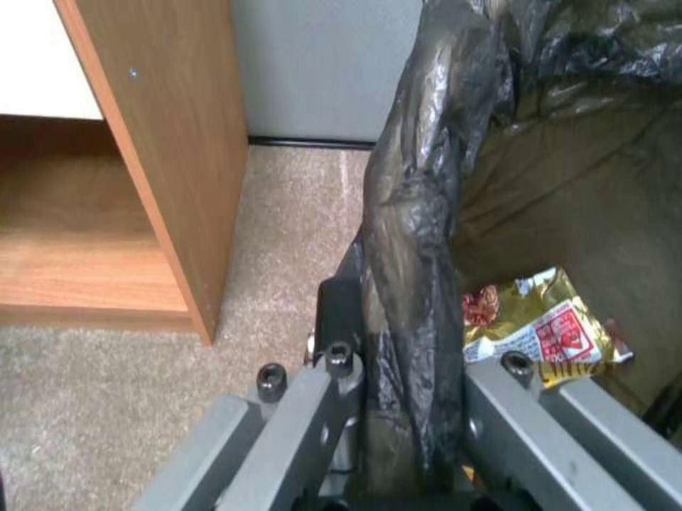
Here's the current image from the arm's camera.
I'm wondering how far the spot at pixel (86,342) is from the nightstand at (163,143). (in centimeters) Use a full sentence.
A straight line from the nightstand at (163,143) to the spot at pixel (86,342) would be 30.8 centimeters long.
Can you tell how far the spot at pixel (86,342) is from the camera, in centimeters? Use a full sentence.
The distance between the lens and the spot at pixel (86,342) is 50.4 centimeters.
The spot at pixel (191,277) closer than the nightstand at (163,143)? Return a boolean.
False
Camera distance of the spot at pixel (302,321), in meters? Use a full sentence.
The spot at pixel (302,321) appears at a camera distance of 0.533 meters.
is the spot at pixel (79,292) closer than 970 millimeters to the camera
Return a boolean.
True
